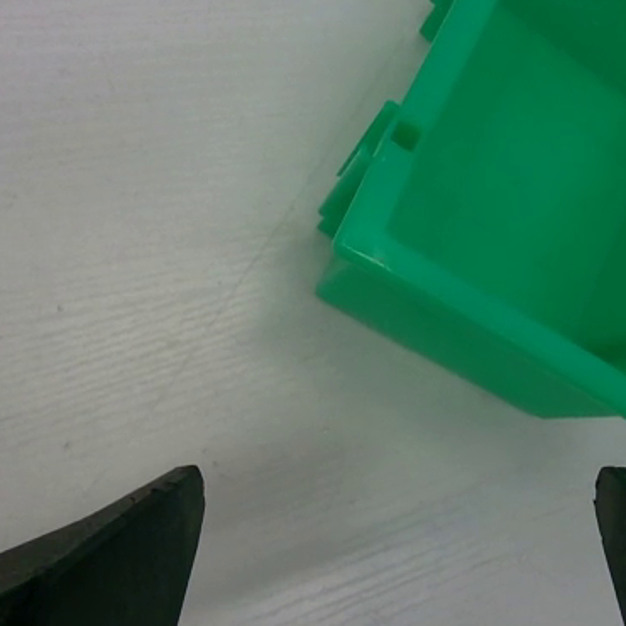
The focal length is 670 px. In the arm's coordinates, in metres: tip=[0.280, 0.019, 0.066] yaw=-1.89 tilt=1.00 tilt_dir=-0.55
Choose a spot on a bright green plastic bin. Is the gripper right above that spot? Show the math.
Bright green plastic bin: pixel (550, 222)
Where the gripper would land: (326, 460)
Offset right in the image ~ 0.088 m
Offset up in the image ~ 0.092 m
Image right, in the arm's axes = (cos(yaw), sin(yaw)) = (cos(-1.89), sin(-1.89)) = (-0.314, -0.949)
Image up, in the arm's axes = (-sin(yaw), cos(yaw)) = (0.949, -0.314)
Move = offset right * image right + offset up * image up = 0.088 * (-0.314, -0.949) + 0.092 * (0.949, -0.314) = (0.060, -0.112) m
Goal = tip + move = (0.280, 0.019) + (0.060, -0.112) = (0.340, -0.093) m
Length of the move = sqrt(0.060**2 + (-0.112)**2) = 0.127 m
Lined up (within 0.02 m)? 0.127 >= 0.02, so no
